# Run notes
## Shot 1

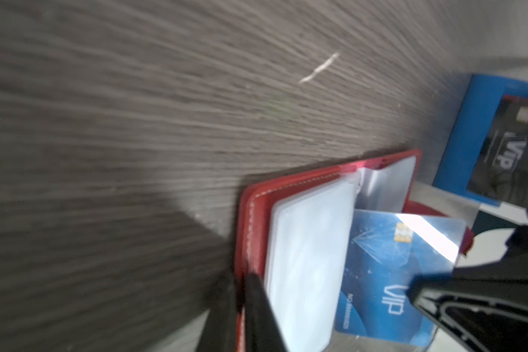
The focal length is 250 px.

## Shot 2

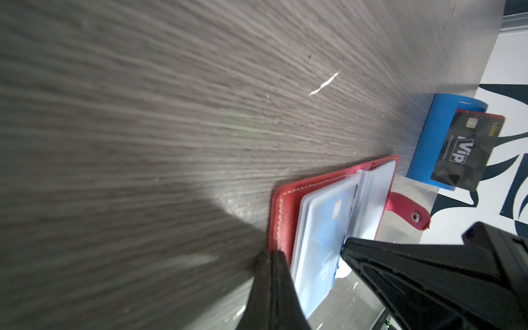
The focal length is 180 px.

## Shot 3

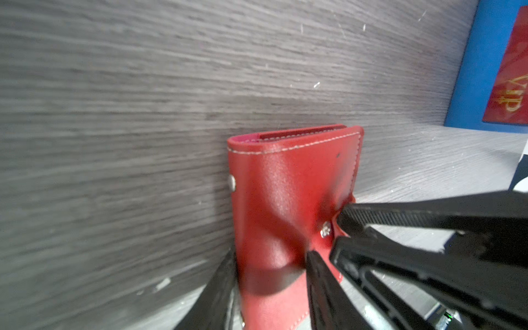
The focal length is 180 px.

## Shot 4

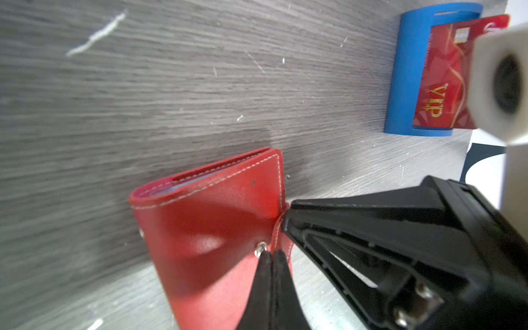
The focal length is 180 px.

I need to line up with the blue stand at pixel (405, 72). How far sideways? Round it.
13 cm right

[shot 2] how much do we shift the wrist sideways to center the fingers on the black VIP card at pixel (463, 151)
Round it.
23 cm right

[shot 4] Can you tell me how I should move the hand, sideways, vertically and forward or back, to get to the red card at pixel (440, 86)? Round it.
16 cm right; 7 cm up; 12 cm forward

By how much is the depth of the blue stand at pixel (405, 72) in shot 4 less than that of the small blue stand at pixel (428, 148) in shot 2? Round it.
5 cm

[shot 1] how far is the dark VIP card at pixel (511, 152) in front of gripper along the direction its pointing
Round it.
13 cm

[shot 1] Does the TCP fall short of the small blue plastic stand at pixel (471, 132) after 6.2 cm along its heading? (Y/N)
Y

